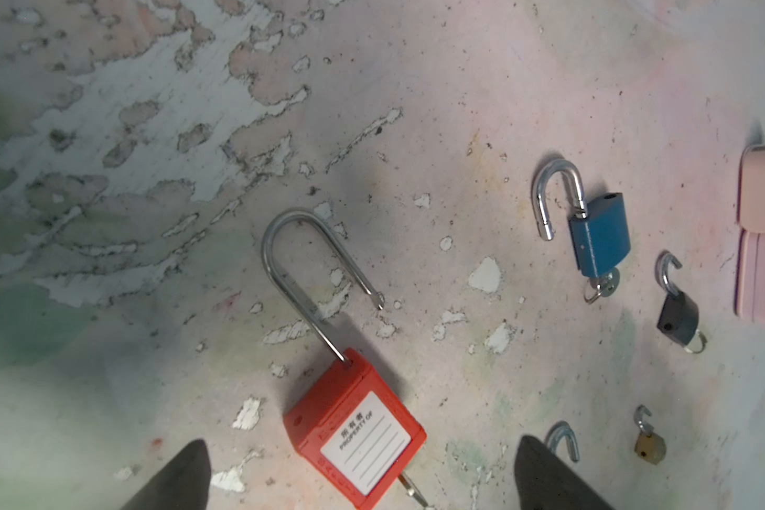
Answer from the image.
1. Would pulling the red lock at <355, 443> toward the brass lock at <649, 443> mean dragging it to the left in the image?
no
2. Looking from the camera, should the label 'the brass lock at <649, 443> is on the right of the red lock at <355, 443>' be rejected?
no
